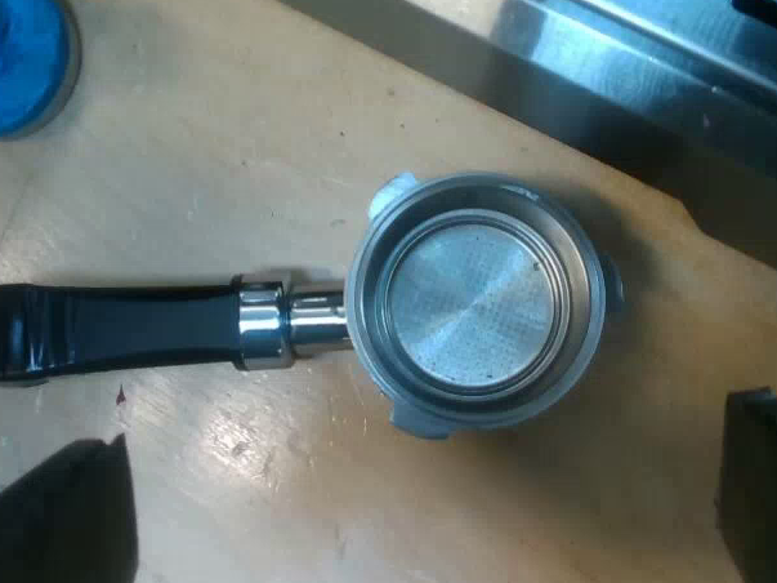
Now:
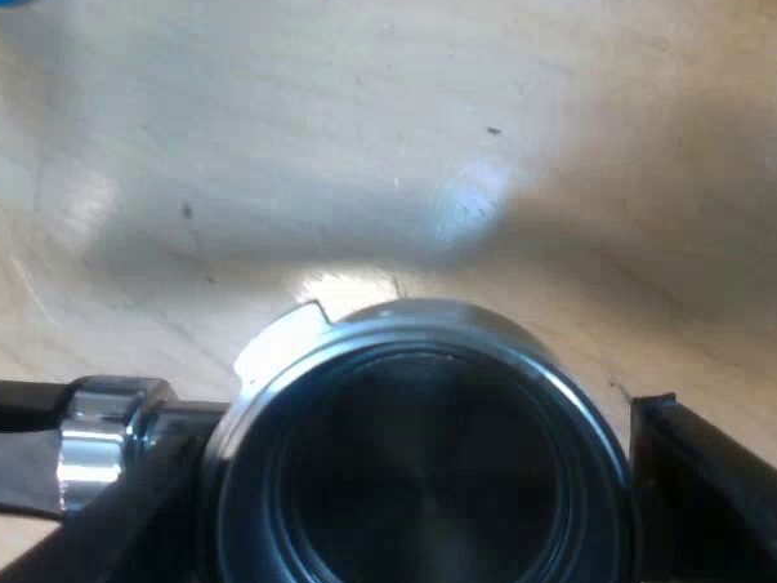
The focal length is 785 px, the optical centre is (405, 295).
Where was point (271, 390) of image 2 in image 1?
moved
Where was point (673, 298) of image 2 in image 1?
out of view
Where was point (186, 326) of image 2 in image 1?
hidden
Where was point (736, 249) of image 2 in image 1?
[699, 569]
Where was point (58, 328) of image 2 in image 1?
out of view
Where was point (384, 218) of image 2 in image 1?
[335, 450]
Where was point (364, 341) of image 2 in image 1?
moved
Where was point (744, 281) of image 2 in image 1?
out of view
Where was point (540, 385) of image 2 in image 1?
on the gripper
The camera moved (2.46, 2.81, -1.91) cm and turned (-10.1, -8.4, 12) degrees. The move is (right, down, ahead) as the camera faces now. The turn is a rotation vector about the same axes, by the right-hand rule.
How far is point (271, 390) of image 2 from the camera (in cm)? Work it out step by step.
Same point in image 1: it moved, so can't triangulate
Depth ≈ 10.4 cm
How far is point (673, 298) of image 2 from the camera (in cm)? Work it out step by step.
Same point in image 1: out of view, so can't triangulate
Depth ≈ 22.9 cm
